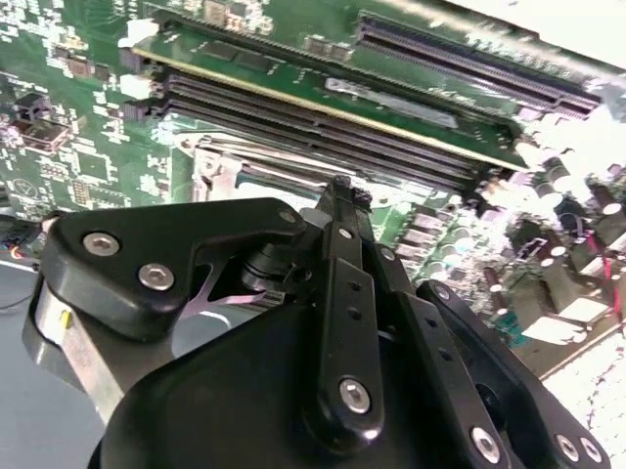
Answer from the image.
<question>Where along the depth axis is point (561, 343), counting from the camera? Roughly is fine. Write numbers in words.</question>
<answer>eight inches</answer>
<question>Between point (103, 75) and point (304, 329), which is further from where the shot was taken?</question>
<answer>point (103, 75)</answer>
<question>depth check: point (581, 83) vs point (130, 331), which is farther</question>
<answer>point (581, 83)</answer>
<question>Is it the case that point (516, 63) is closer to the camera than point (271, 409)?</question>
<answer>no</answer>
